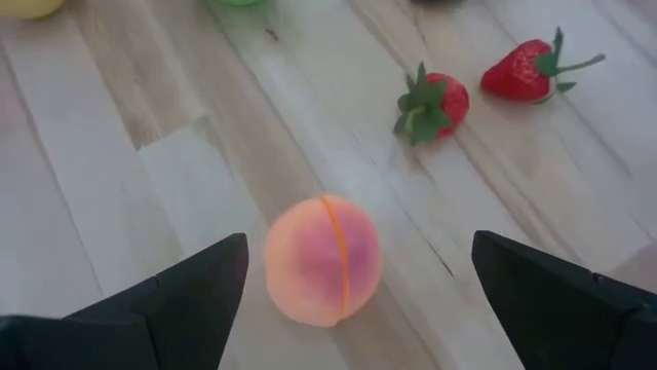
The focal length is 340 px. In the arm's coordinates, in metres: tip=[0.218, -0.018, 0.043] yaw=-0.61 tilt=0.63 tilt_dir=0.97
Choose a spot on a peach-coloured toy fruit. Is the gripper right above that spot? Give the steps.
Peach-coloured toy fruit: at (322, 253)
Where the gripper would land: (356, 250)
Gap right in the image: about -0.013 m
Gap up in the image: about -0.001 m
Image right, in the arm's axes = (cos(yaw), sin(yaw)) = (cos(-0.61), sin(-0.61)) = (0.820, -0.573)
Image up, in the arm's axes = (-sin(yaw), cos(yaw)) = (0.573, 0.820)
Move = gap right * image right + gap up * image up = -0.013 * (0.820, -0.573) + (-0.001) * (0.573, 0.820) = (-0.011, 0.007) m
Goal = tip + move = (0.218, -0.018) + (-0.011, 0.007) = (0.207, -0.011) m
Distance to move = sqrt((-0.011)^2 + 0.007^2) = 0.013 m
Lined up (within 0.02 m)? 0.013 < 0.02, so yes
